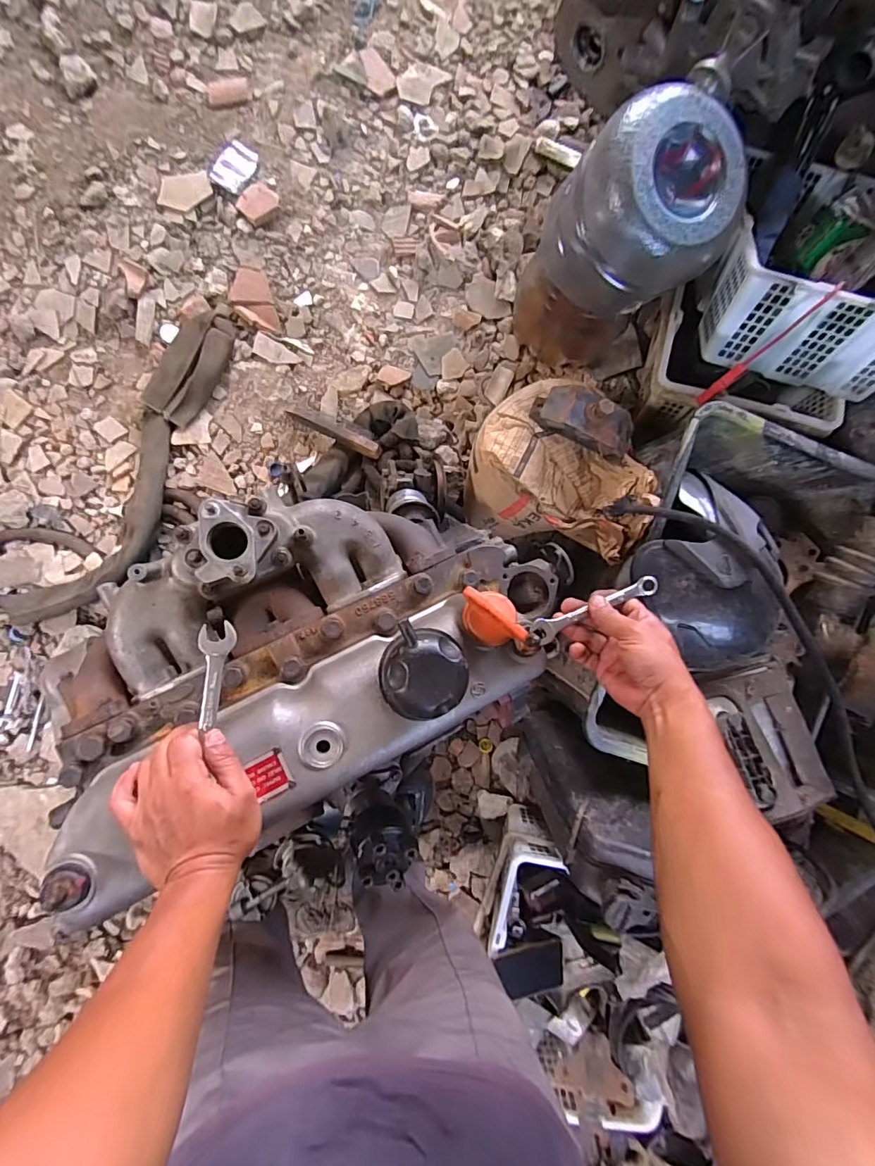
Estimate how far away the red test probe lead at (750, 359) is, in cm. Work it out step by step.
Edges: (696, 405), (842, 286)
Real size across the line of sight ≈ 30.7 cm
Size in pixels = √((842 − 696)² + (405 − 286)²) = 188 px
Focal length ≈ 490 px
Depth = focal length × real size / size in pixels = 490 × 30.7 / 188 = 80.0 cm
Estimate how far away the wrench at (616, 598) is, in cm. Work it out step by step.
Edges: (530, 639), (656, 578)
Real size across the line of sight ≈ 13.8 cm
Size in pixels = √((656 − 530)² + (639 − 578)²) = 140 px
Depth = focal length × real size / size in pixels = 490 × 13.8 / 140 = 48.3 cm
